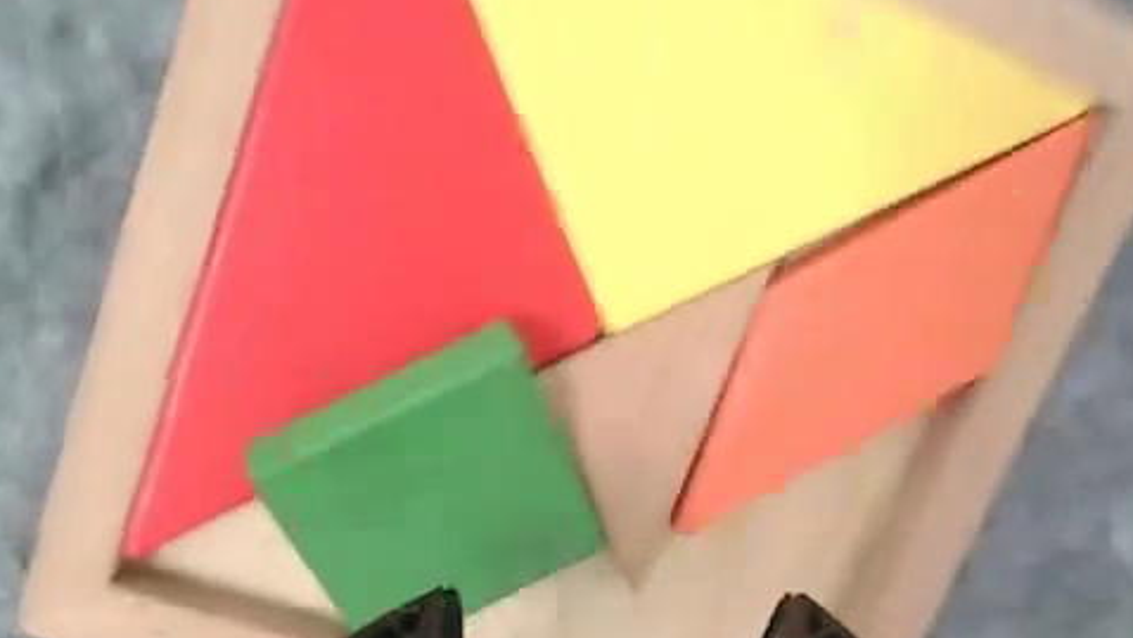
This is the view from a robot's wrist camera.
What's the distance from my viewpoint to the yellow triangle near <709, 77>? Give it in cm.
around 13.1 cm
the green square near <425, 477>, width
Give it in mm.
around 37 mm
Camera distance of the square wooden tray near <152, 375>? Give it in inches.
around 5.3 in
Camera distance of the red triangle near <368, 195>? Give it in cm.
around 12.8 cm
